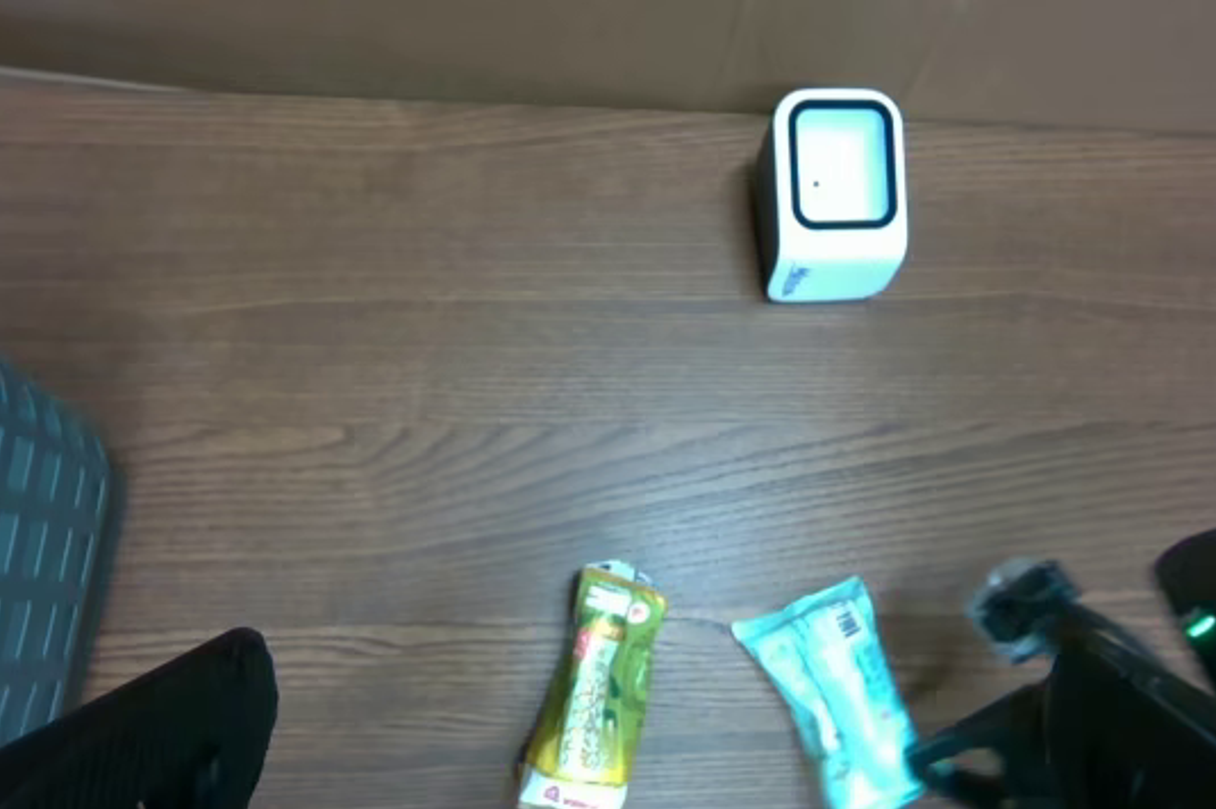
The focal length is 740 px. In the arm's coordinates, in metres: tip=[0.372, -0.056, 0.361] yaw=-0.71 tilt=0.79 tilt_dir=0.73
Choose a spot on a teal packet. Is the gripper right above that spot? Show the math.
Teal packet: at (810, 644)
Going straight down, the gripper lands at: (564, 663)
Error right in the picture: about 0.146 m
Error up in the picture: about 0.013 m
Picture right, in the arm's axes = (cos(yaw), sin(yaw)) = (cos(-0.71), sin(-0.71)) = (0.758, -0.652)
Picture up, in the arm's axes = (-sin(yaw), cos(yaw)) = (0.652, 0.758)
Move = error right * picture right + error up * picture up = 0.146 * (0.758, -0.652) + 0.013 * (0.652, 0.758) = (0.119, -0.085) m
Goal = tip + move = (0.372, -0.056) + (0.119, -0.085) = (0.491, -0.141) m
Distance to move = sqrt(0.119^2 + (-0.085)^2) = 0.146 m
Lined up (within 0.02 m)? 0.146 >= 0.02, so no
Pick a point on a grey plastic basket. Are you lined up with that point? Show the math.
Grey plastic basket: at (17, 476)
Going straight down, the gripper lands at: (564, 663)
Error right in the picture: about -0.252 m
Error up in the picture: about 0.076 m
Picture right, in the arm's axes = (cos(yaw), sin(yaw)) = (cos(-0.71), sin(-0.71)) = (0.758, -0.652)
Picture up, in the arm's axes = (-sin(yaw), cos(yaw)) = (0.652, 0.758)
Move = error right * picture right + error up * picture up = -0.252 * (0.758, -0.652) + 0.076 * (0.652, 0.758) = (-0.141, 0.222) m
Goal = tip + move = (0.372, -0.056) + (-0.141, 0.222) = (0.231, 0.166) m
Distance to move = sqrt((-0.141)^2 + 0.222^2) = 0.263 m
Lined up (within 0.02 m)? 0.263 >= 0.02, so no
